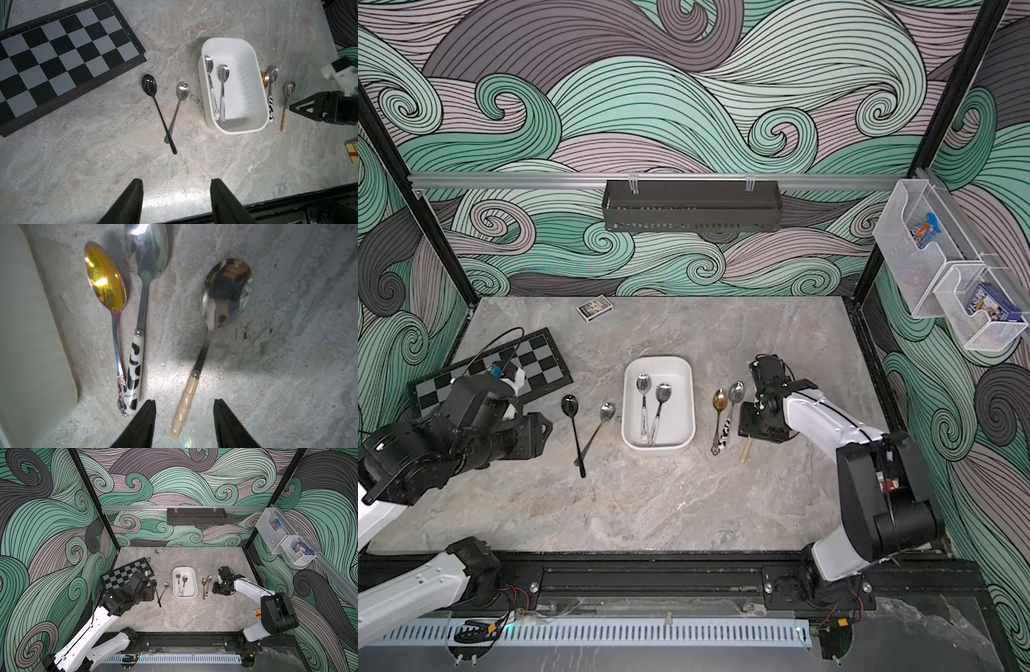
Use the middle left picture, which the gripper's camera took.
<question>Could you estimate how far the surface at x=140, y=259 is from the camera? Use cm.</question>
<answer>~9.4 cm</answer>
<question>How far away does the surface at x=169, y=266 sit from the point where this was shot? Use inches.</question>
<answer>~4.2 in</answer>
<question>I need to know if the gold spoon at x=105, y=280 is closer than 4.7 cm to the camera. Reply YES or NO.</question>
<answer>NO</answer>
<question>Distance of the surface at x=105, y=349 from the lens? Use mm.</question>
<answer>~135 mm</answer>
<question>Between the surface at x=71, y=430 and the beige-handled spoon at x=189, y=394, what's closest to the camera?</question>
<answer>the beige-handled spoon at x=189, y=394</answer>
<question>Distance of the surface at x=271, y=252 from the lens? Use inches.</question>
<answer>~3.6 in</answer>
